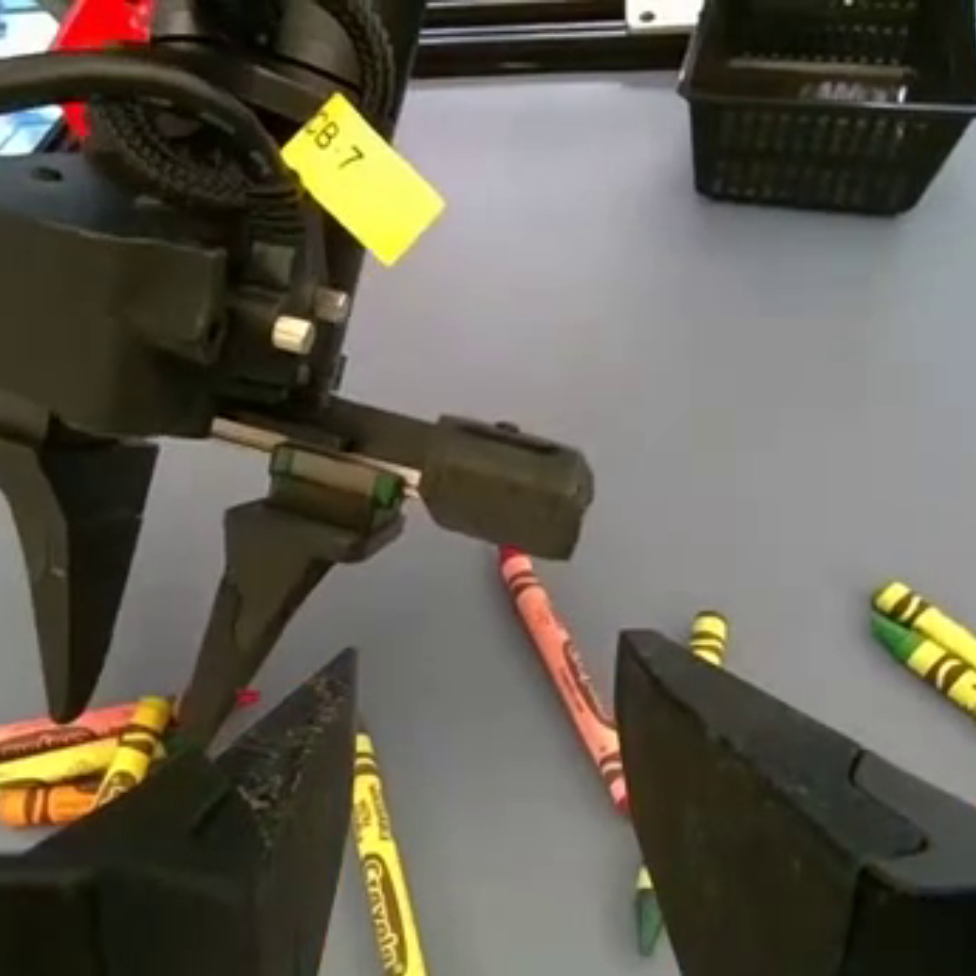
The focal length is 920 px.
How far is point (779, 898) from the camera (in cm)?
6.6
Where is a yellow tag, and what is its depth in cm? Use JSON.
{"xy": [352, 168], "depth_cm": 16.7}
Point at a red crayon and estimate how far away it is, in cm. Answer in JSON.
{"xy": [547, 623], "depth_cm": 25.0}
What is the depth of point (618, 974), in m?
0.196
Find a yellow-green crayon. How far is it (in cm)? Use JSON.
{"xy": [903, 606], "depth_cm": 24.3}
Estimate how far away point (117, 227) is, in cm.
14.0
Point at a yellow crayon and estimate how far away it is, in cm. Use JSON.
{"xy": [383, 872], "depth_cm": 20.9}
